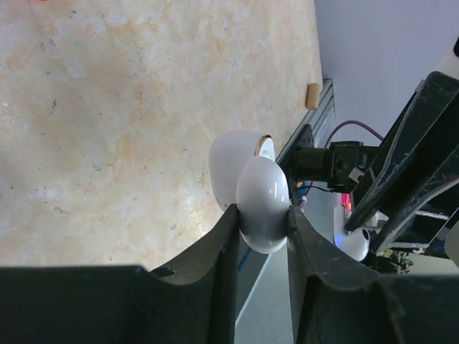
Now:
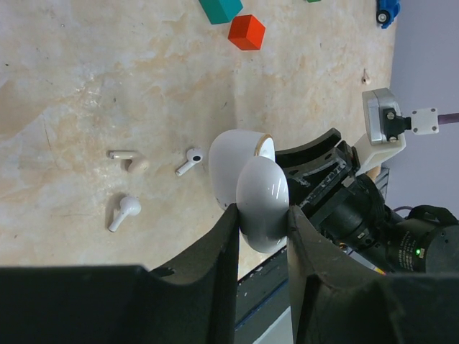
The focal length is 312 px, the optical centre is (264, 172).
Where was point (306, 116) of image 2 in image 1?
[208, 63]
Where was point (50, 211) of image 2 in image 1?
out of view
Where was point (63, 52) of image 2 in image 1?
out of view
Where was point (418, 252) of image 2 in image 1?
hidden
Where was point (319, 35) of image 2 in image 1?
out of view
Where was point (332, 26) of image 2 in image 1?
out of view
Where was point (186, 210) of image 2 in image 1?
hidden
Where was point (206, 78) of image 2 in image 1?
out of view
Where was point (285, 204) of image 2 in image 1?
moved
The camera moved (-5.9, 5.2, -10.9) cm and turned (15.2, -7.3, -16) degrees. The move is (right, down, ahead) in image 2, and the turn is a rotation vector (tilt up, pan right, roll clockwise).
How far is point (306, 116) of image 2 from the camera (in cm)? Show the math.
Match in image 1: (208, 63)
Lens distortion: small
Without the rotation = (208, 63) rotated by (-15.2, 7.3, 16) degrees = (269, 145)
Shift in x = 269 - 306 = -37 px
Pixels from centre = 269 - 264 = 5 px
Depth = (focal length × move right - pixels from centre × move ahead) / shift = (312 × (-5.9) - 5 × (-10.9)) / (-37) = (-1840.8 - (-54.5)) / (-37) = -1786.3 / (-37) = 48.3 cm
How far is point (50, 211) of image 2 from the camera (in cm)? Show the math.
Match in image 1: out of view, so can't triangulate
Depth ≈ 21.8 cm
